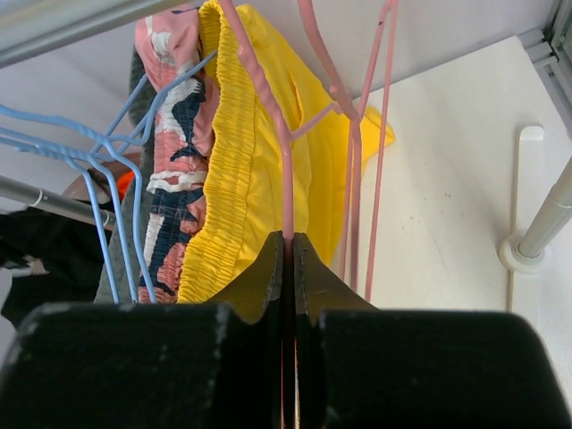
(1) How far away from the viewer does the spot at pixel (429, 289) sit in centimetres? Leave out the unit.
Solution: 51.9
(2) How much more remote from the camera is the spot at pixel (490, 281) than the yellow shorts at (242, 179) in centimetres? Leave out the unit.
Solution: 19.3
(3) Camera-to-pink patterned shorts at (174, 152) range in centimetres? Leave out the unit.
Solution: 27.2
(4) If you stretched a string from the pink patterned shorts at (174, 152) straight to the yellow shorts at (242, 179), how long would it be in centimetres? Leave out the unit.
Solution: 5.9
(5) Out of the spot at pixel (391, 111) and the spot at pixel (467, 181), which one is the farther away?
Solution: spot at pixel (391, 111)
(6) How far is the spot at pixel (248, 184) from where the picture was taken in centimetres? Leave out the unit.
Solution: 30.5
